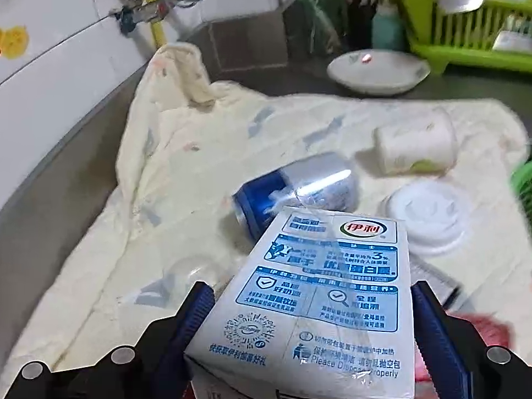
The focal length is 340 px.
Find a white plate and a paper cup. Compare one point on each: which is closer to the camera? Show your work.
White plate: pixel (378, 72), depth ≈ 60.4 cm
Paper cup: pixel (413, 144), depth ≈ 34.7 cm
Compare the depths: 34.7 < 60.4
Closer to the camera: paper cup
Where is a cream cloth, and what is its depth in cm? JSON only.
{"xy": [199, 152], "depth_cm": 45.8}
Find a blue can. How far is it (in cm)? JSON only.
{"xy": [298, 188], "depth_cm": 29.3}
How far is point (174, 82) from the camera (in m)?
0.472
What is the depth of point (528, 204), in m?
0.475
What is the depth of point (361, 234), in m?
0.143
